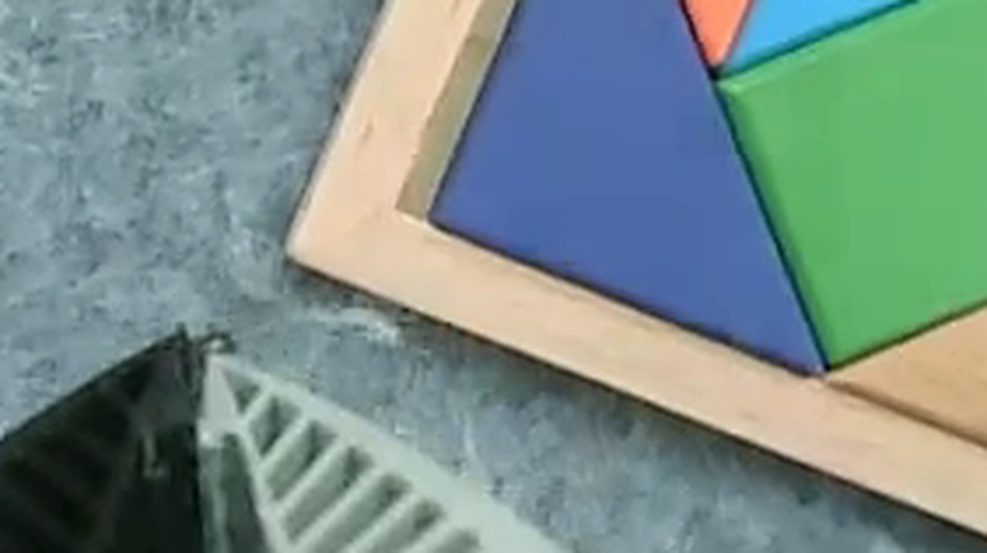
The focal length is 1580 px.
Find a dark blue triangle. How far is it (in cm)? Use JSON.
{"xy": [600, 173], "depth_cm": 17.7}
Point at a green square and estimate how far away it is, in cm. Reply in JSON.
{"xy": [908, 138], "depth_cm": 17.6}
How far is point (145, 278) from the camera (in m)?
0.183
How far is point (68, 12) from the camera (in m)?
0.180
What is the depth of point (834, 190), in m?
0.176
